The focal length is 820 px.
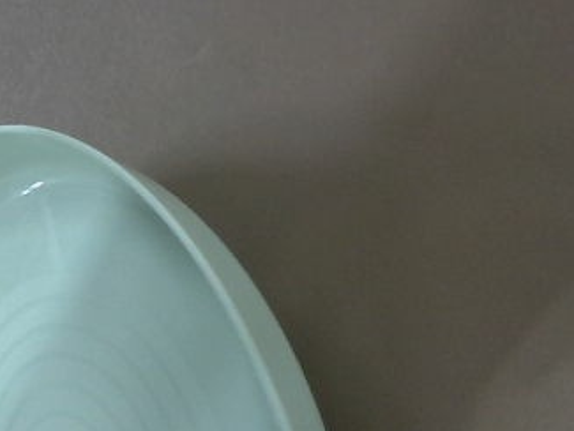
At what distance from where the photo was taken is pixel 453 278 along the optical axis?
18.2 cm

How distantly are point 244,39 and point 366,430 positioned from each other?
0.098 m

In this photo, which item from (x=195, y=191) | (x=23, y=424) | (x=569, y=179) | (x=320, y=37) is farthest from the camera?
(x=23, y=424)

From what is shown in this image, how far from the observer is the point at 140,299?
8.17 inches

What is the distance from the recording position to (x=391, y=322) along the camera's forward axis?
191 millimetres

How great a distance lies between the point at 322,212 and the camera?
0.643ft

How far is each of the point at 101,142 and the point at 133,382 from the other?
0.216 ft

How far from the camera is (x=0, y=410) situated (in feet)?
0.783

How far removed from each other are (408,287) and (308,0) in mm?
71

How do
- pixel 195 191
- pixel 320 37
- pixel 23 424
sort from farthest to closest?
pixel 23 424
pixel 195 191
pixel 320 37

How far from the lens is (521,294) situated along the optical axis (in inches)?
6.88

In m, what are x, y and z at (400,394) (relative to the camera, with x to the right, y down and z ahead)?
(0.026, 0.041, 0.192)

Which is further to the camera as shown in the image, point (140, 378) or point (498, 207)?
point (140, 378)

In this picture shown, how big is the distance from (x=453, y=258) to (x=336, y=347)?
37 millimetres

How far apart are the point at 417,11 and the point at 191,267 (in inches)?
3.12

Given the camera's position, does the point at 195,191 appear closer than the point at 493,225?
No

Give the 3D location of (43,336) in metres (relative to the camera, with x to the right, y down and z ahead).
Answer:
(-0.066, 0.033, 0.227)

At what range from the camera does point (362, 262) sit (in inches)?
7.57

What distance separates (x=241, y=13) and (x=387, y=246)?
6.8 centimetres

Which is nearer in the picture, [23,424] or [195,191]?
[195,191]

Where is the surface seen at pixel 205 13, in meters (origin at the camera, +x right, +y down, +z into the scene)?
(-0.021, -0.052, 0.206)

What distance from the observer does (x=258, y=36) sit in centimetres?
19.9

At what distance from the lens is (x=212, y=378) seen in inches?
7.76
